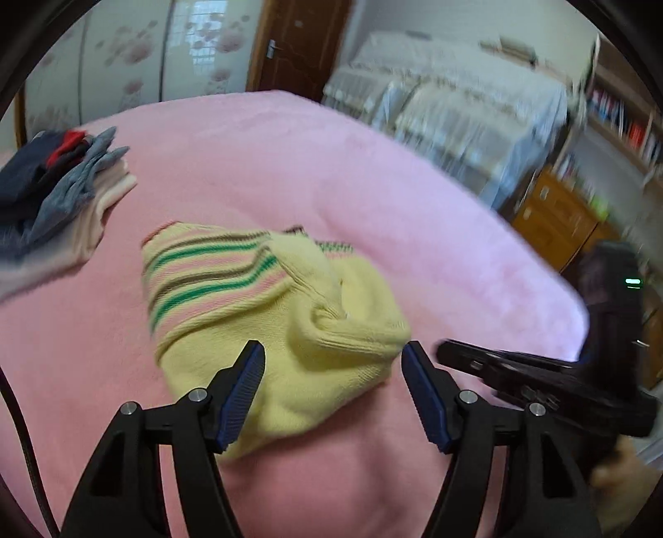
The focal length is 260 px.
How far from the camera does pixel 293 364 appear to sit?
0.488 feet

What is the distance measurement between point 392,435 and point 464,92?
1.446 meters

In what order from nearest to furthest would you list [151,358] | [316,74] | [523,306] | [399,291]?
[151,358] → [399,291] → [523,306] → [316,74]

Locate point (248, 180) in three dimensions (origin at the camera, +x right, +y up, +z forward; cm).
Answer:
(-13.6, 16.7, 38.7)

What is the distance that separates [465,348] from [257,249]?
0.578 feet

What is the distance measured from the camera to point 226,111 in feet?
2.389

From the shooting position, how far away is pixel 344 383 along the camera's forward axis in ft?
0.476

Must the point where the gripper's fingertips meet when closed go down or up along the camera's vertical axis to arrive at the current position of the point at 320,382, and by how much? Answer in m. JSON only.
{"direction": "down", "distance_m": 0.025}

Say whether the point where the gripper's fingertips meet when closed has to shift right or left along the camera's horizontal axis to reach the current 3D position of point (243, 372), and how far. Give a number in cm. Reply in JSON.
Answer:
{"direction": "left", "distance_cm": 3.3}

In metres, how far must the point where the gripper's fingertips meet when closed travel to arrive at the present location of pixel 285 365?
0.036

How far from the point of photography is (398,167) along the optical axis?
0.564 m

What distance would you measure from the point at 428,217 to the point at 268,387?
1.299 ft

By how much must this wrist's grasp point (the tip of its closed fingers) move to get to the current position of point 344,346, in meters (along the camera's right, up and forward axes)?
(0.009, -0.002, 0.011)

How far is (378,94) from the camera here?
1.245 m

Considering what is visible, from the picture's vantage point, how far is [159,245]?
0.176m

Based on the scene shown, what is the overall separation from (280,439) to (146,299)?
6.86 inches

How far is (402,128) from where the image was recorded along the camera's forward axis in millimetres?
1149

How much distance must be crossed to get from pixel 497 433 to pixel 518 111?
1355mm

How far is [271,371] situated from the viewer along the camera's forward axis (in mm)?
145

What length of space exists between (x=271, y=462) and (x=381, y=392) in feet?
0.346

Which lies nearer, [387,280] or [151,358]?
[151,358]

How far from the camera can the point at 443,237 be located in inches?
15.33

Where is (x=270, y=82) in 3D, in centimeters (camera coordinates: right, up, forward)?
(-64.4, 213.7, 207.9)

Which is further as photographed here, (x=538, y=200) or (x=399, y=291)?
(x=538, y=200)

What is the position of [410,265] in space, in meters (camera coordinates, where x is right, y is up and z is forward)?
(0.106, 0.021, 0.325)

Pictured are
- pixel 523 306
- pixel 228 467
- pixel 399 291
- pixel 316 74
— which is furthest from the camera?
pixel 316 74

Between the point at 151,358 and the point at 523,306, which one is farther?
the point at 523,306
